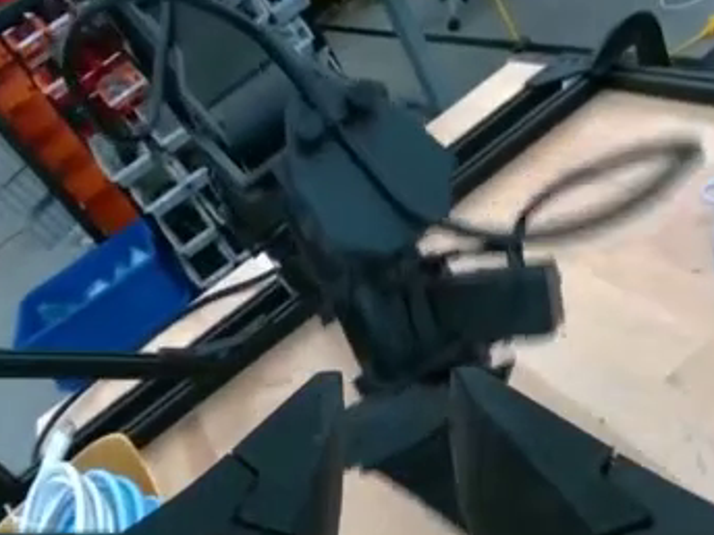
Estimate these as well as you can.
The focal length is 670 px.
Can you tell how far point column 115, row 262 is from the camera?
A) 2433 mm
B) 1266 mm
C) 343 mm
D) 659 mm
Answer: A) 2433 mm
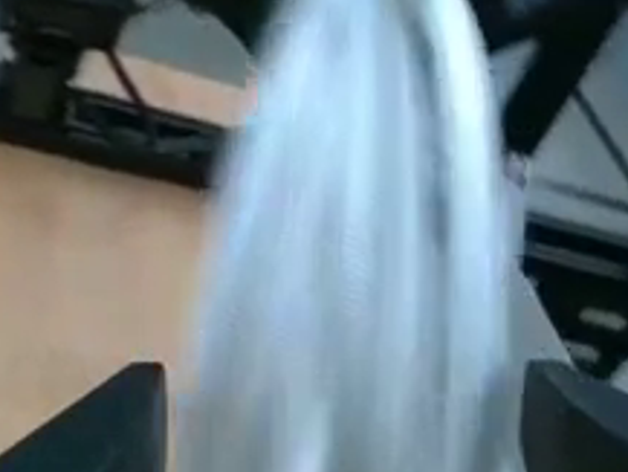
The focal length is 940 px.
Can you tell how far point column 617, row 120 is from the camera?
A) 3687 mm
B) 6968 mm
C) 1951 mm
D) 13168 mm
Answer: A) 3687 mm
